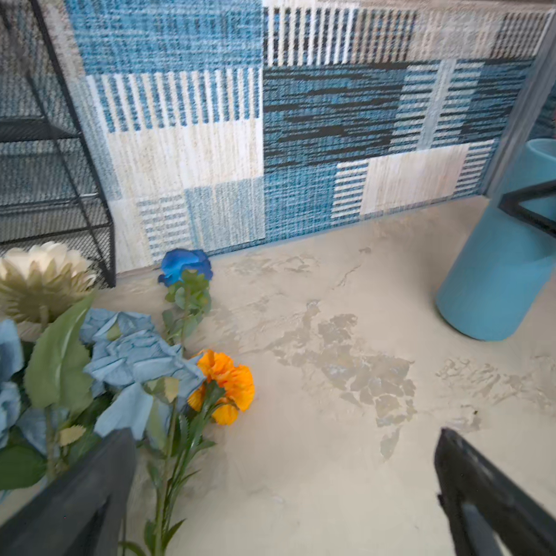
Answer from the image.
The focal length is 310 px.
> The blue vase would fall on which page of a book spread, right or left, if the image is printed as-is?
right
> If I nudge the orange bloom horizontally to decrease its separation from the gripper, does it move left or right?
right
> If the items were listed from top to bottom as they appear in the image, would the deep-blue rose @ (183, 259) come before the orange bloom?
yes
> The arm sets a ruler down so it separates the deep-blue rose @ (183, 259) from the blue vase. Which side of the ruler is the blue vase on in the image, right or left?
right
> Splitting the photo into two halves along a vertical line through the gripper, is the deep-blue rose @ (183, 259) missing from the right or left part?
right
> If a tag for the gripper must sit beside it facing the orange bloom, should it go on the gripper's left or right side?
left
